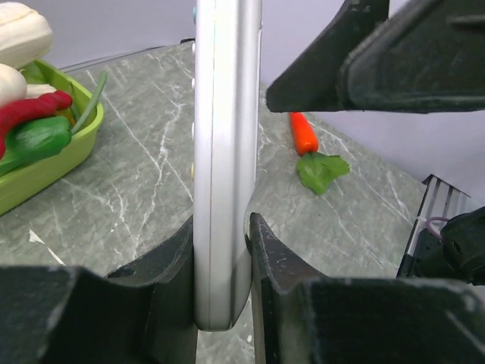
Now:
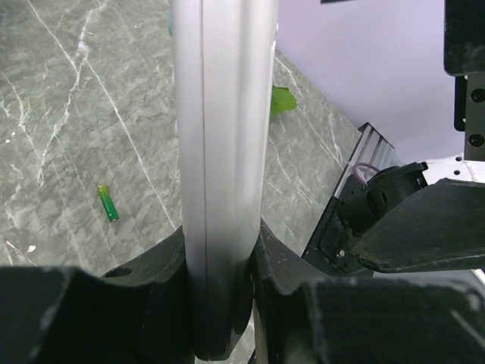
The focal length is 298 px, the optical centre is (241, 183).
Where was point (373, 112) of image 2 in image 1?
[435, 163]
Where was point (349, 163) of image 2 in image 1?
[419, 218]
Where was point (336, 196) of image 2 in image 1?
[410, 253]
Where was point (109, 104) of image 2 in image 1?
[185, 192]
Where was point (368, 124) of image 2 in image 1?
[433, 176]
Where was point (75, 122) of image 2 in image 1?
[159, 209]
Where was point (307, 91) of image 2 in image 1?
[360, 154]
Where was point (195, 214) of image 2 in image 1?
moved
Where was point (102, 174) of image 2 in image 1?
hidden
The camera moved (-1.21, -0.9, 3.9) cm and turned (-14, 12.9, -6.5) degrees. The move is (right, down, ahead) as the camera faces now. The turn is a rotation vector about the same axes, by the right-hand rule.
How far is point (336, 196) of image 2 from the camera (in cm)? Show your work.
Same point in image 1: (410, 253)
Lens distortion: small
Without the rotation = (410, 253) rotated by (14, -12.9, 6.5) degrees = (323, 189)
Parallax in x = 323 - 336 = -13 px
Pixels from centre = 323 - 241 = 82 px
Depth = (focal length * move right - pixels from centre * move ahead) / parallax = (298 * (-1.21) - 82 * 3.9) / (-13) = (-360.58 - 319.8) / (-13) = -680.38 / (-13) = 52.3 cm
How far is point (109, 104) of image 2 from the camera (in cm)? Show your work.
Same point in image 1: (185, 192)
Lens distortion: small
Without the rotation = (185, 192) rotated by (14, -12.9, 6.5) degrees = (112, 105)
Parallax in x = 112 - 109 = 3 px, too small to triangulate
Depth ≈ 39.1 cm
